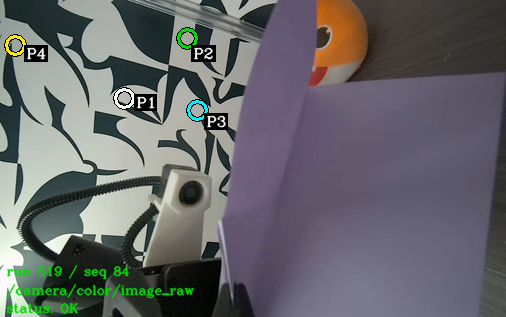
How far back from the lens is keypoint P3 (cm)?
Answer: 66.8 cm
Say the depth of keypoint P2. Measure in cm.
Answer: 64.5 cm
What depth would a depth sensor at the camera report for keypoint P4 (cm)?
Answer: 51.2 cm
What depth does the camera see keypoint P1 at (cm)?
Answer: 60.0 cm
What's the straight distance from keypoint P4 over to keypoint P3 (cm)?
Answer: 46.9 cm
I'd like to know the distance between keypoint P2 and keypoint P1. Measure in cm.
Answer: 24.6 cm
